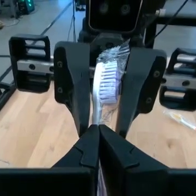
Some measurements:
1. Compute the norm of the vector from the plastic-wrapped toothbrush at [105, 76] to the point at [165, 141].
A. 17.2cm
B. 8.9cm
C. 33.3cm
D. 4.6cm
C.
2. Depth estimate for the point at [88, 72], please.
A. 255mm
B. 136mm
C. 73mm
B.
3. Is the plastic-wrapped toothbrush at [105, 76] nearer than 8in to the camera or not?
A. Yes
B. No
A.
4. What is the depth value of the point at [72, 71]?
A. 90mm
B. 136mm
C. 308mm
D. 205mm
B.
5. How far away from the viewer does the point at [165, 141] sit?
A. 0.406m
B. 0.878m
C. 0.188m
A.
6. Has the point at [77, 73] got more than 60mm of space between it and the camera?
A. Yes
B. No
A.
